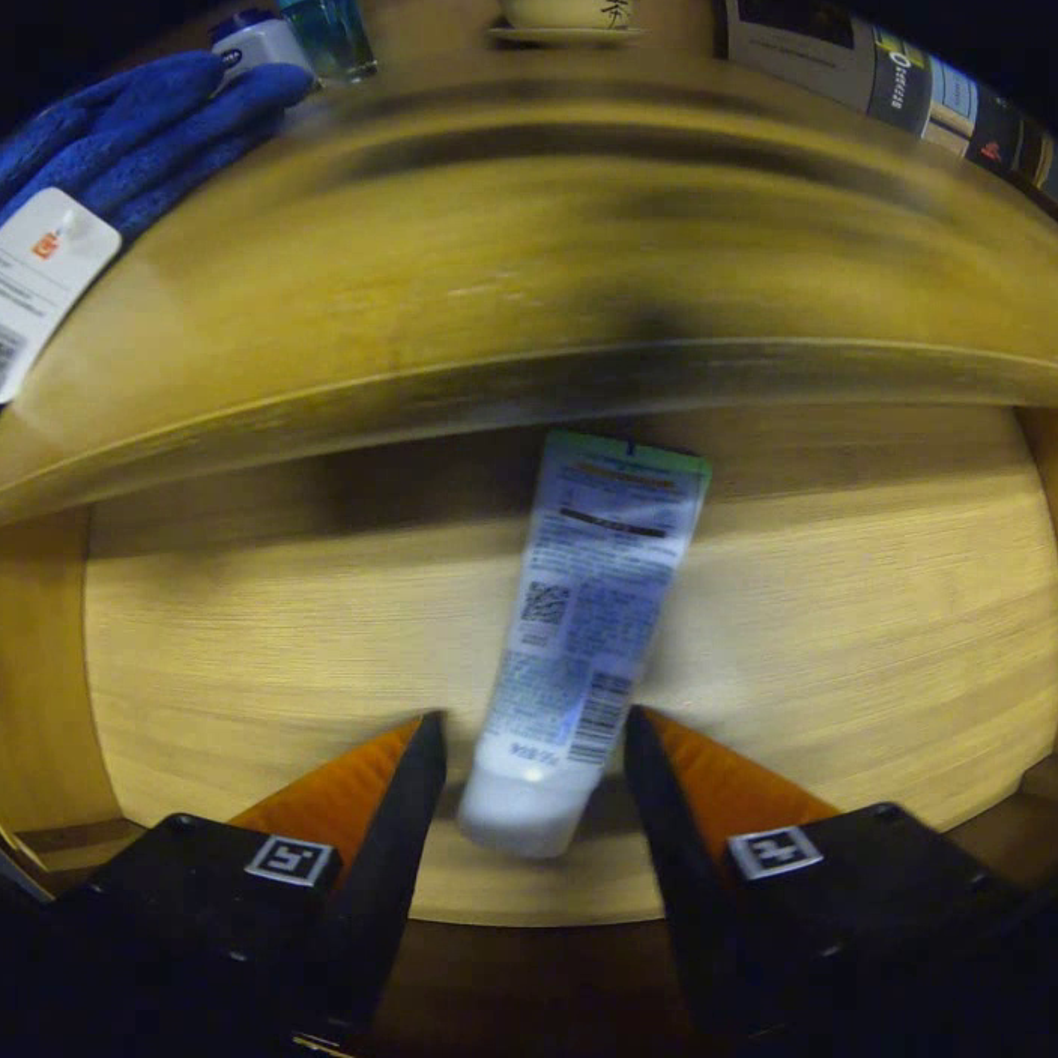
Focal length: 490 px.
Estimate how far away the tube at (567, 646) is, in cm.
14.5
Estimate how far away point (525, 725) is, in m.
0.136
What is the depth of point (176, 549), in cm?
16.2
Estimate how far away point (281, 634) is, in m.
0.156
